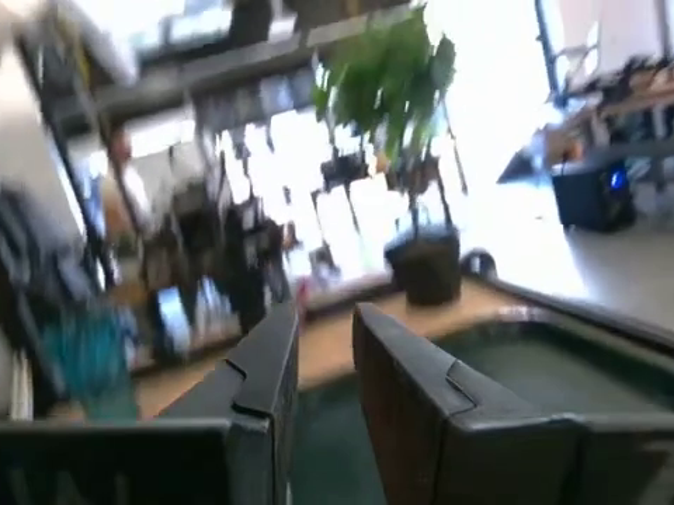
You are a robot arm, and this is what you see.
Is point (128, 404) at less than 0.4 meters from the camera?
No.
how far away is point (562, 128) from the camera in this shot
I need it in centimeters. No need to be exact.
Approx. 480 centimeters.
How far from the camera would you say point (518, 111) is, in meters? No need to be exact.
Approx. 4.99 meters.
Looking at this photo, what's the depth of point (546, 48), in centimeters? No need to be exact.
Approx. 480 centimeters.
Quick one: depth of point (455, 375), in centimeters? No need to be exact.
Approx. 7 centimeters.
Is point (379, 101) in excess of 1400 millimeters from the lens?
No.
